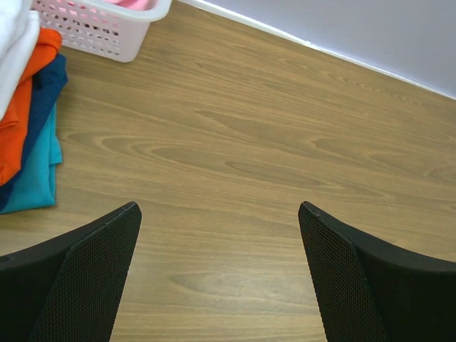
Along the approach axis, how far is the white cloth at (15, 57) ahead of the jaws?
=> ~14.5 centimeters
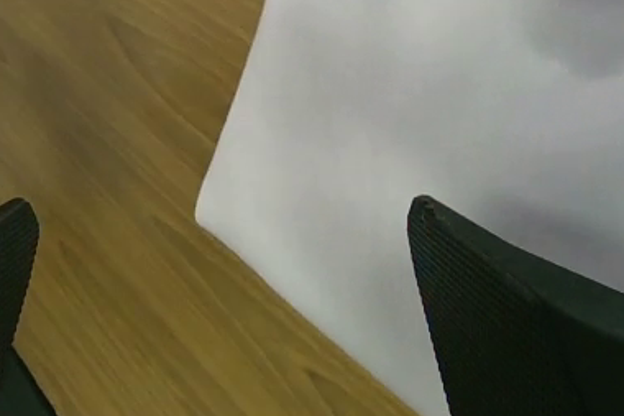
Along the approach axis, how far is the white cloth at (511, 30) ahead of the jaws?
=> ~4.2 centimeters
